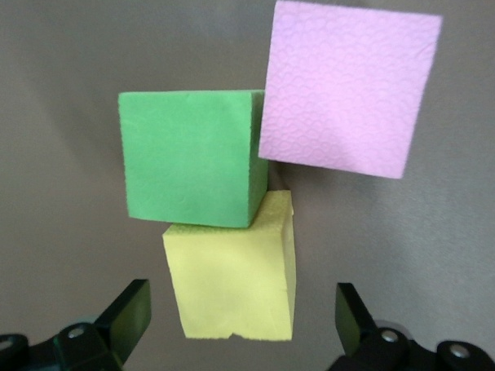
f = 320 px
<question>Starting at the green block at (192,159) and applying the offset to the pink block at (346,90) twice, on which side of the pink block at (346,90) do you land, left or right?</question>
<answer>right</answer>
<question>If the aim is to nudge the green block at (192,159) so it ends up further from the pink block at (346,90), should the gripper contact the green block at (192,159) on its right or left side from the camera's perspective?</question>
<answer>right</answer>
